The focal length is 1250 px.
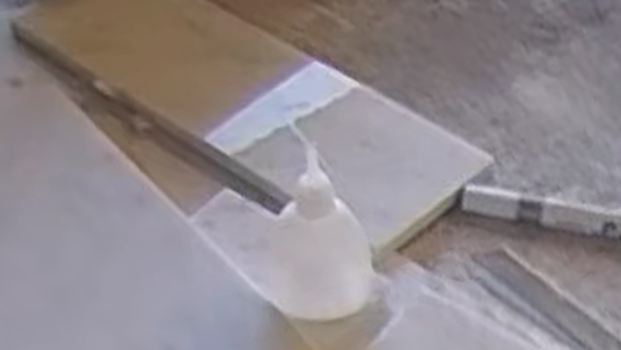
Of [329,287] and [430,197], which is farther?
[430,197]

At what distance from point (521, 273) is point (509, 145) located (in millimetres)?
98

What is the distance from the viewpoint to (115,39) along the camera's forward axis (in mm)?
781

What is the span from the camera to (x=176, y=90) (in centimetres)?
75.4

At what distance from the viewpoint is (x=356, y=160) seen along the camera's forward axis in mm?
690

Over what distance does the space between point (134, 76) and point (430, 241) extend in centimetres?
21.9

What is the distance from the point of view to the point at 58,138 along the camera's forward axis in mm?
649

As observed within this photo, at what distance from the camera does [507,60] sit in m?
0.760

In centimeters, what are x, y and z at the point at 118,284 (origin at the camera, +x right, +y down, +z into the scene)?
(-8.7, 4.9, 56.4)

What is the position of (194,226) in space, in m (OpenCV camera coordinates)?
(-0.055, 0.024, 0.593)

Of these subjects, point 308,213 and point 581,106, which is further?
point 581,106

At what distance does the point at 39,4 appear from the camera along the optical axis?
2.706 ft

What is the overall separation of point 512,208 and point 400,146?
77mm

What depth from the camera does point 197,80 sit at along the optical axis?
76.1 centimetres

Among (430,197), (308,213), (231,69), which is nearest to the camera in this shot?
(308,213)

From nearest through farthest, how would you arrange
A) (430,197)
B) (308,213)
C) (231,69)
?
(308,213) → (430,197) → (231,69)

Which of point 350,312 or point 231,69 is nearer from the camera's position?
point 350,312

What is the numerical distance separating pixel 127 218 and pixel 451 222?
0.584 ft

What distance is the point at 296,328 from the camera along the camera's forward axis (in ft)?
1.804

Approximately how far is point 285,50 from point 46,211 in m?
0.228

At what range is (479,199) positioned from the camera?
2.191 feet

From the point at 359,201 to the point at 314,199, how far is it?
0.157 m

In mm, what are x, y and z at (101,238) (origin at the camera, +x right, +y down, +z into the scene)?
(-98, 30, 583)
